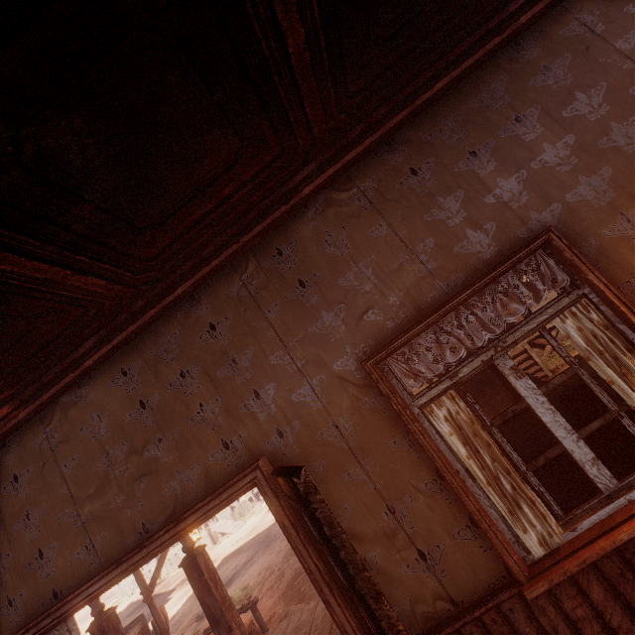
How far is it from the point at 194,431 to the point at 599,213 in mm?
3316

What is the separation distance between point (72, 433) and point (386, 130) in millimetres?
3602

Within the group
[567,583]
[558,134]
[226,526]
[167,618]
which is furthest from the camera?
[226,526]

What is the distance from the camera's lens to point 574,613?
6.09ft

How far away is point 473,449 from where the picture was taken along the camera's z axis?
2074 millimetres

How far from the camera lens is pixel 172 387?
2609 mm

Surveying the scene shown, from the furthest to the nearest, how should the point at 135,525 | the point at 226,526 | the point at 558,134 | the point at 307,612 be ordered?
the point at 226,526 > the point at 307,612 > the point at 135,525 > the point at 558,134

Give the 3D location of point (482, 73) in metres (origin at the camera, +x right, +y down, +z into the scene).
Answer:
(1.27, -1.87, 2.43)

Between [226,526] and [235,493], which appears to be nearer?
[235,493]

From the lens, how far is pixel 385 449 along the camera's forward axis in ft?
7.28

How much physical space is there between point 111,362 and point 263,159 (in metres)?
2.13

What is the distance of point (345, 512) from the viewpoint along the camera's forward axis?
7.27ft

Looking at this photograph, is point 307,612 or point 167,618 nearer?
point 307,612

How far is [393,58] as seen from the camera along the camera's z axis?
6.98 ft

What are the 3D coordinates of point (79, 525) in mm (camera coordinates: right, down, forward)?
(-1954, 1710, 2611)

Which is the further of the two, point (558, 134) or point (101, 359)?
point (101, 359)

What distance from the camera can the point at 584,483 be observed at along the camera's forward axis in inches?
92.3

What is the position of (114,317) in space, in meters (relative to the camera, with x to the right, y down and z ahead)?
(-1.70, 0.00, 2.67)

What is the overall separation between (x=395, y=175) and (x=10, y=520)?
4352mm

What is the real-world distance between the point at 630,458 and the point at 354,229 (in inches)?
98.3

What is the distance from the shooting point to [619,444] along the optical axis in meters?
2.19

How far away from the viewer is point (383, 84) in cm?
228

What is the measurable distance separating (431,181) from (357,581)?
2.51 meters
